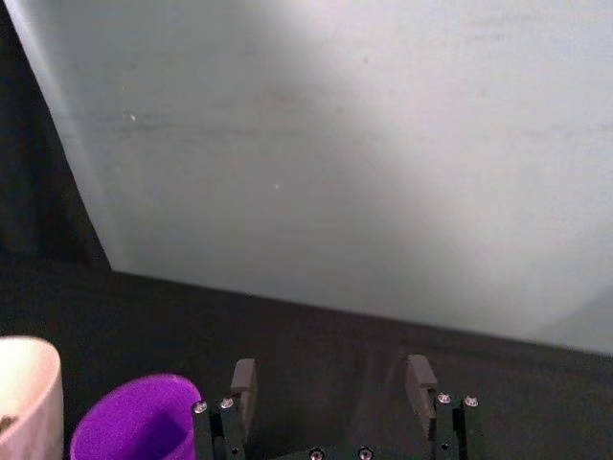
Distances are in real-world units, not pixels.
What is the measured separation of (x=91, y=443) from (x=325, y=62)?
58.6 centimetres

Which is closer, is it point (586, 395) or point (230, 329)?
point (586, 395)

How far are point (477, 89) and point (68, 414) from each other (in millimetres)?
632

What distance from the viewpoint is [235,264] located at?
86.8 cm

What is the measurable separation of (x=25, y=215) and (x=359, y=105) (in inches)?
31.02

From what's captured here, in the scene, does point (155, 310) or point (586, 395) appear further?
point (155, 310)

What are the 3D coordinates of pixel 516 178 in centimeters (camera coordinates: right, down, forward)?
(32.8, -8.1, 58.3)

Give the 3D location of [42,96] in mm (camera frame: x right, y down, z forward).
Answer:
(-563, -287, 799)

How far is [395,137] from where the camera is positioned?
62.4 centimetres

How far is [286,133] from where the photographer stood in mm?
691

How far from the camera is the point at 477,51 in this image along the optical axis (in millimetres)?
533

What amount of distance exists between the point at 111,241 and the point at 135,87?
43.3 centimetres

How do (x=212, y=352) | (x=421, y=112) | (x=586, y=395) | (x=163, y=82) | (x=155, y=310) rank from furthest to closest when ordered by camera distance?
(x=163, y=82) → (x=421, y=112) → (x=155, y=310) → (x=212, y=352) → (x=586, y=395)

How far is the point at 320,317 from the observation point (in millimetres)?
405

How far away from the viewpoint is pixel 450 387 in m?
0.307

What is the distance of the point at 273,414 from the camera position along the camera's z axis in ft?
0.996

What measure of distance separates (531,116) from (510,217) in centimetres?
15.9

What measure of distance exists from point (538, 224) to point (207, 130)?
619mm

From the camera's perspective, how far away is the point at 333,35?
595 millimetres

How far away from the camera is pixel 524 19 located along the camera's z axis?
50.0cm

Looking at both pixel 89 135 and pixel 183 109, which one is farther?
pixel 89 135

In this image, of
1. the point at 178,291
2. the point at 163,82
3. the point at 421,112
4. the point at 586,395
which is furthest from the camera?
the point at 163,82

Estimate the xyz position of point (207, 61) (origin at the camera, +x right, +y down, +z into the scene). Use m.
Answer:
(-0.182, -0.312, 0.694)
